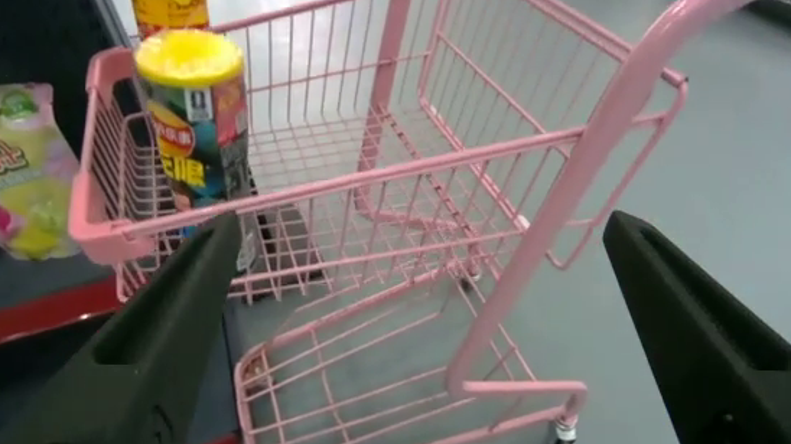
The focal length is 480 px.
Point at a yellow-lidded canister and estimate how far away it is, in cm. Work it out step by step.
Position in the image: (165, 12)
Opposite edges: (135, 11), (205, 5)
Apparent size = sqrt((205 - 135)^2 + (11 - 5)^2) = 70 px
Physical size: about 6.0 cm
Distance from the camera = focal length * physical size / apparent size = 480 * 6.0 / 70 = 41.1 cm
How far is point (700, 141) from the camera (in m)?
1.622
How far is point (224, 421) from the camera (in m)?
0.849
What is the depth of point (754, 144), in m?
1.617
